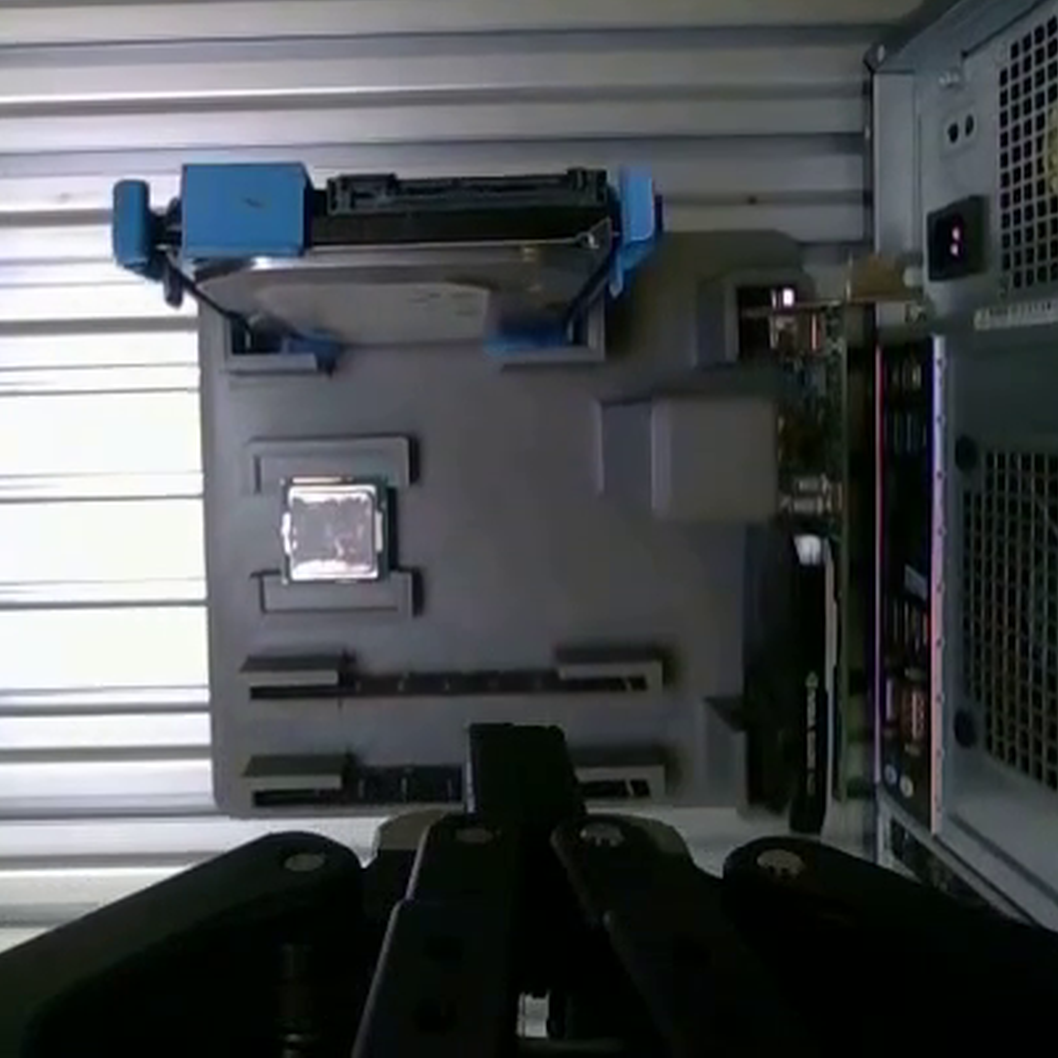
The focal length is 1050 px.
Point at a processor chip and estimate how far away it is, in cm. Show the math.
Location: (331, 518)
Endpoints: (283, 531), (383, 531)
Size in the image = 383 − 283 = 100 px
Actual size ≈ 3.5 cm
Depth = focal length × actual size ÷ size in the image = 1050 × 3.5 ÷ 100 = 36.8 cm
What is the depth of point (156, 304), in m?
0.379
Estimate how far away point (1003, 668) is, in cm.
28.8
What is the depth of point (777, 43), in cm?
37.7
